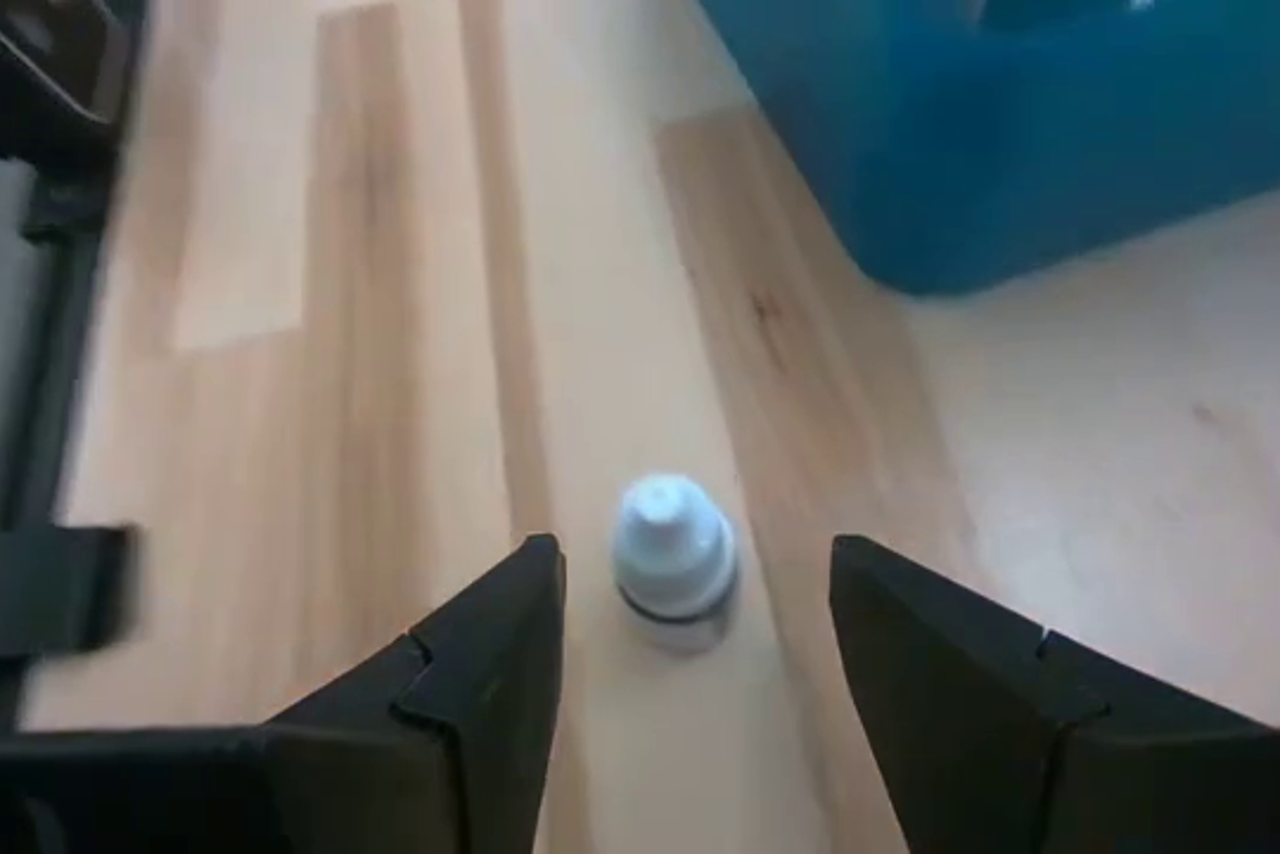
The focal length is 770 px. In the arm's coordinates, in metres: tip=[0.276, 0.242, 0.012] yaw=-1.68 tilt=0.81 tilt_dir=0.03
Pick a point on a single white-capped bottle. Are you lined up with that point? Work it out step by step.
Single white-capped bottle: pixel (672, 563)
Going straight down, the gripper lands at: (699, 562)
Error right in the picture ≈ -0.004 m
Error up in the picture ≈ -0.002 m
Picture right, in the arm's axes = (cos(yaw), sin(yaw)) = (cos(-1.68), sin(-1.68)) = (-0.109, -0.994)
Picture up, in the arm's axes = (-sin(yaw), cos(yaw)) = (0.994, -0.109)
Move = error right · picture right + error up · picture up = -0.004 · (-0.109, -0.994) + (-0.002) · (0.994, -0.109) = (-0.002, 0.004) m
Target = tip + move = (0.276, 0.242) + (-0.002, 0.004) = (0.274, 0.246) m
Length of the move = √((-0.002)² + 0.004²) = 0.004 m
Lined up (within 0.02 m)? 0.004 < 0.02, so yes
